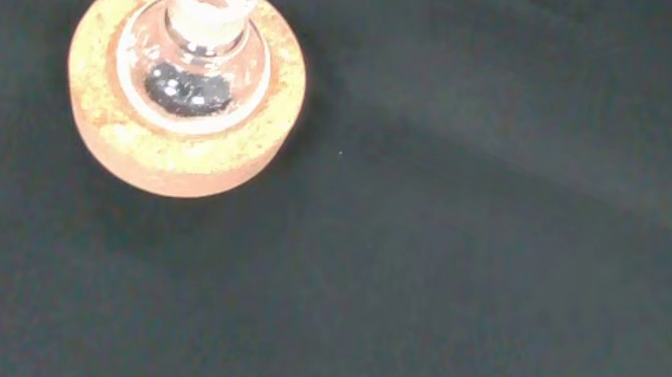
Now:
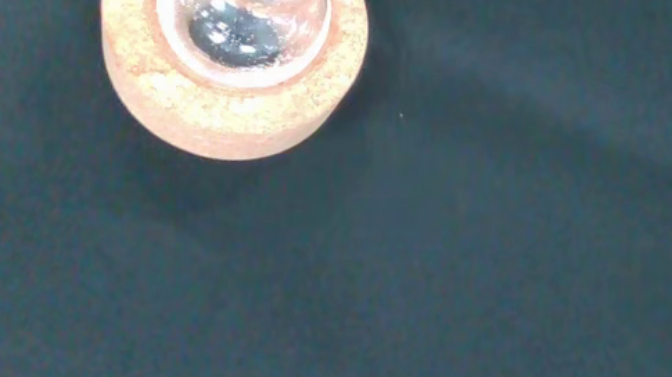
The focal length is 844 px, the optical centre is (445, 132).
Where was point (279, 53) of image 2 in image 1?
[227, 102]
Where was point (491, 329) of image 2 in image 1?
[421, 341]
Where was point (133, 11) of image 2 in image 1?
[96, 71]
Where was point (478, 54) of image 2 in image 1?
[409, 97]
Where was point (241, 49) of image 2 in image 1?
[192, 100]
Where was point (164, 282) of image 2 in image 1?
[126, 305]
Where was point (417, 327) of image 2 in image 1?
[354, 341]
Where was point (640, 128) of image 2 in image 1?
[558, 159]
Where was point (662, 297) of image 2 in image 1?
[578, 309]
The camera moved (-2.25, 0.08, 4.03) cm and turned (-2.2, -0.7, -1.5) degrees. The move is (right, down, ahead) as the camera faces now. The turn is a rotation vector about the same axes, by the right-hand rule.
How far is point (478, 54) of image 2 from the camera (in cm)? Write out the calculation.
Same point in image 1: (409, 97)
Lens distortion: small
Corrected for the turn = (409, 97) rotated by (2.2, 0.7, 1.5) degrees = (421, 64)
Parallax in x = 421 − 478 = -57 px
Pixels from centre = 421 − 445 = -24 px
Depth = (focal length × move right − pixels from centre × move ahead) ÷ parallax = (844 × (-2.25) − (-24) × 4.03) ÷ (-57) = (-1899 − (-96.72)) ÷ (-57) = -1802.28 ÷ (-57) = 31.6 cm
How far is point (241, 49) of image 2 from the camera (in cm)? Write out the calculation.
Same point in image 1: (192, 100)
Lens distortion: small
Corrected for the turn = (192, 100) rotated by (2.2, 0.7, 1.5) degrees = (204, 61)
Parallax in x = 204 − 241 = -37 px
Pixels from centre = 204 − 445 = -241 px
Depth = (focal length × move right − pixels from centre × move ahead) ÷ parallax = (844 × (-2.25) − (-241) × 4.03) ÷ (-37) = (-1899 − (-971.23)) ÷ (-37) = -927.77 ÷ (-37) = 25.1 cm
